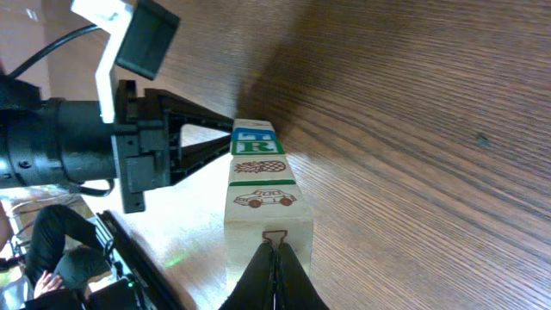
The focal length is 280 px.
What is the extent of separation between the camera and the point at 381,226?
7.26 inches

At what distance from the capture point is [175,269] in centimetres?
39.8

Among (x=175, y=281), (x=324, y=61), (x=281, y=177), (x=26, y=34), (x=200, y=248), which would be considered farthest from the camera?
(x=26, y=34)

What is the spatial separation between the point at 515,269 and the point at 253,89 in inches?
8.15

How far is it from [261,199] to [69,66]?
2.147 ft

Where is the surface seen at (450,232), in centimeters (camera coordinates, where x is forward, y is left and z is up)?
(15.8, -10.1, -4.5)

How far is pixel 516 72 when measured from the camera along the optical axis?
130mm

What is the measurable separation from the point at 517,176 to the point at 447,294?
0.079 meters

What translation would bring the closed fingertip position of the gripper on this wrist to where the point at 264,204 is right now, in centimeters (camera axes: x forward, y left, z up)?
(0.5, 0.3, 1.7)

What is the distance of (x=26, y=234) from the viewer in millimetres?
1745

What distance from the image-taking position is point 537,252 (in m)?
0.135

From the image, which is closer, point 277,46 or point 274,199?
point 274,199

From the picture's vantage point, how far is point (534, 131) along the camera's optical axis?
12.9 centimetres

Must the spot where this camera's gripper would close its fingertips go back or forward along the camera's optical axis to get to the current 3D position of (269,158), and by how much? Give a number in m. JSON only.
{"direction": "forward", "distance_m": 0.054}

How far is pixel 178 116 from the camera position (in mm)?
198

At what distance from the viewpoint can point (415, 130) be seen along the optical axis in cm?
16.2

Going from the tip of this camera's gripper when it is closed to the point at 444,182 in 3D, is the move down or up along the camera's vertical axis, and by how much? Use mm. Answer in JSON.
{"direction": "up", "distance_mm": 19}

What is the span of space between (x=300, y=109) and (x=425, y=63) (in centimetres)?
8.9

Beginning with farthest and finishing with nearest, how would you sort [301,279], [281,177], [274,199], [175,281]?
[175,281] > [281,177] > [274,199] > [301,279]

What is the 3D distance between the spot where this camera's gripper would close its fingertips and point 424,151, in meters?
0.115

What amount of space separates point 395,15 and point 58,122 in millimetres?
212

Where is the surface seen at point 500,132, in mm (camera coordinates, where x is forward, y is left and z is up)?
(136, -112, 11)

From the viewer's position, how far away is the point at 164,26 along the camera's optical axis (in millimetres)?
157

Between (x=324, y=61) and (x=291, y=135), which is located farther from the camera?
(x=291, y=135)

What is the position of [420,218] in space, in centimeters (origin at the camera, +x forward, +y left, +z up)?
(16.8, -8.9, -3.9)

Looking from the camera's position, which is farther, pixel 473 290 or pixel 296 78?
pixel 296 78

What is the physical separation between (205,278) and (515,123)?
0.339 metres
